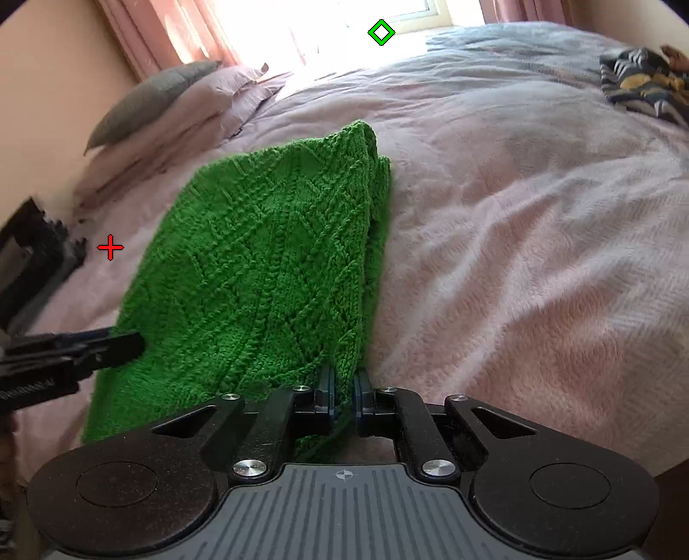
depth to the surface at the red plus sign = 56.2 cm
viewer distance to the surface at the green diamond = 186.6 cm
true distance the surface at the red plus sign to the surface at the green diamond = 251.6 cm
